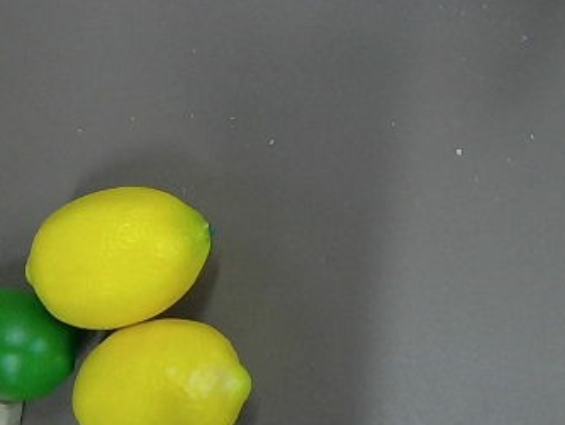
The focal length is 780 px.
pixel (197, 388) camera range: 36.9 centimetres
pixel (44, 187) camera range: 44.1 centimetres
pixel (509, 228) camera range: 39.0 centimetres
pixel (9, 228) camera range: 44.7 centimetres
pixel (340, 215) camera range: 40.7 centimetres
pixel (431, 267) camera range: 39.9 centimetres
